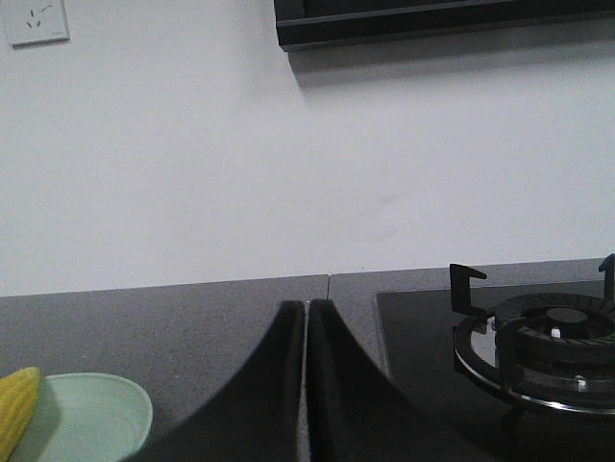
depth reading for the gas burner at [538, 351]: 332 mm.
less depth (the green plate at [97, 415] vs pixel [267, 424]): Pixel [267, 424].
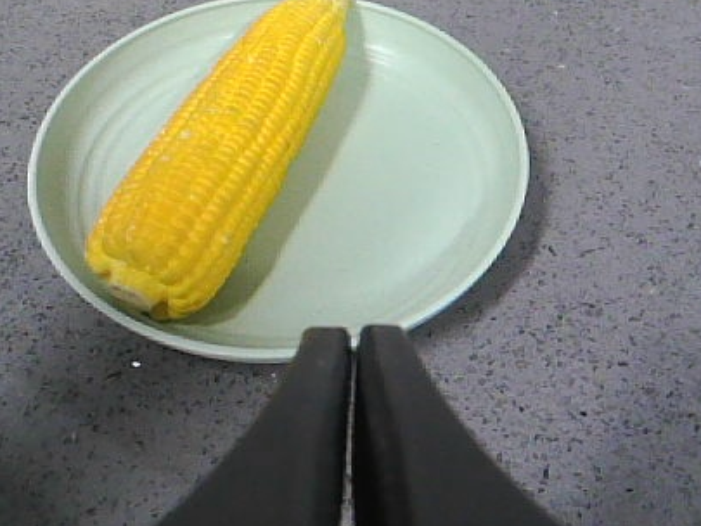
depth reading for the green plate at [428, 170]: 332 mm.
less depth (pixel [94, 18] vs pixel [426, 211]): Pixel [426, 211].
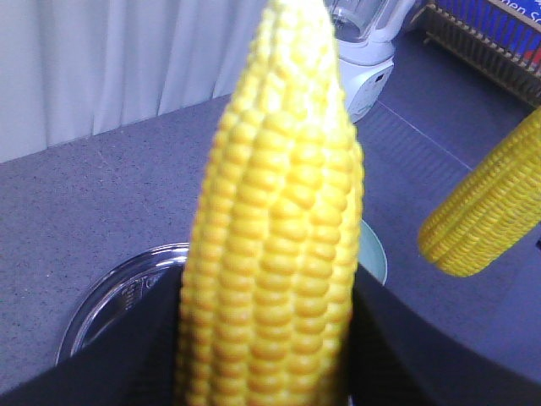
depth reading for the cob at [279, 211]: 89 mm.
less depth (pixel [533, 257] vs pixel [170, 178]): Pixel [170, 178].
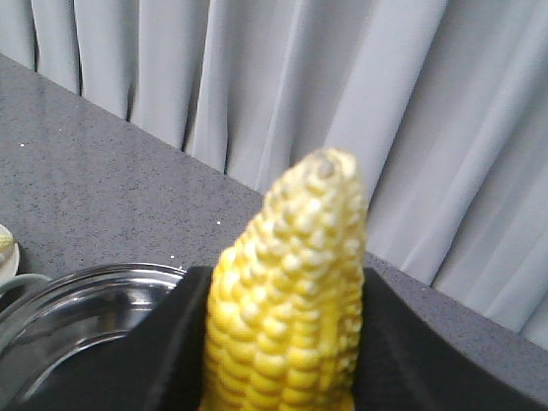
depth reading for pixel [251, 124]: 765 mm.
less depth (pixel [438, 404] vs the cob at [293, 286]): Pixel [438, 404].
